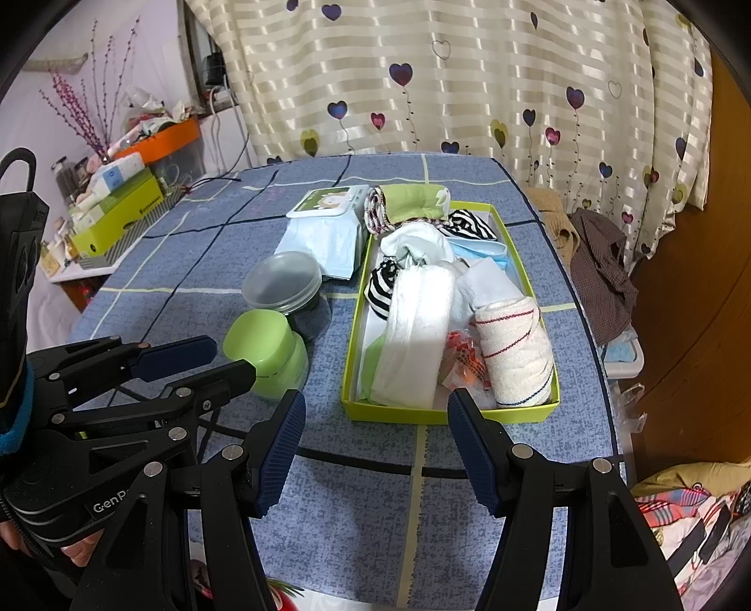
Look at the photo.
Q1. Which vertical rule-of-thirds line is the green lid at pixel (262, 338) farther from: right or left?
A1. right

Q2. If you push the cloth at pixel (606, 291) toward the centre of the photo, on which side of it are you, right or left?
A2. right

